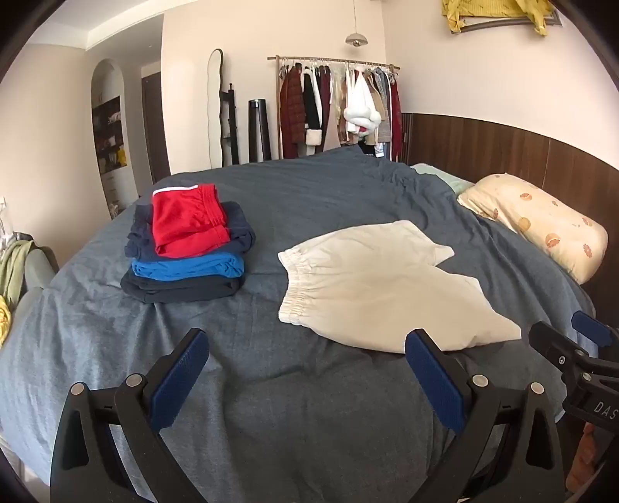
### For this image, determine the depth of the clothes rack near [336, 108]. Use feet. Roughly is fine.
5

### The blue-grey bedcover near [270, 387] — depth? Use feet. Roughly is fine.
1

### I'm trying to figure out if point [441, 366] or point [249, 143] is closer to the camera. Which?
point [441, 366]

### Of point [126, 141] and point [344, 169], which one is farther from the camera?
point [126, 141]

